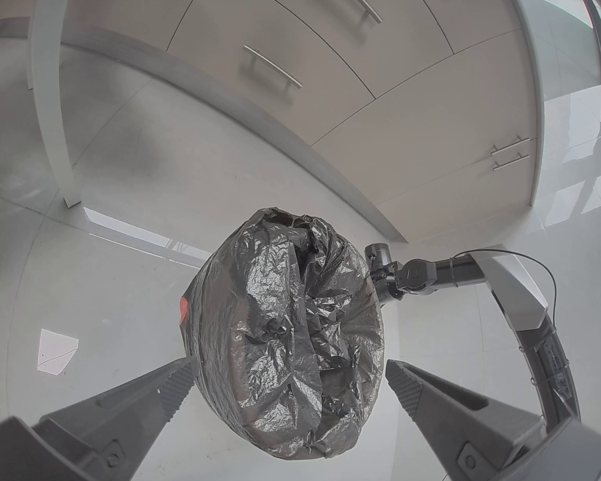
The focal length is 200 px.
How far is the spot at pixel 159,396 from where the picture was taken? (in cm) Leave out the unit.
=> 5.1
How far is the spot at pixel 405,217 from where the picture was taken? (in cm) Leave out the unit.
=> 87.4
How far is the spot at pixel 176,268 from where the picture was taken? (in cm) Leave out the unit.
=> 32.5
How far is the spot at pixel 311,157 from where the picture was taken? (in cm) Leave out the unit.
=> 69.4
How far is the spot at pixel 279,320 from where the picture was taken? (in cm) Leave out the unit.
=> 13.9
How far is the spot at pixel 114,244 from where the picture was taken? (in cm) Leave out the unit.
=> 25.9
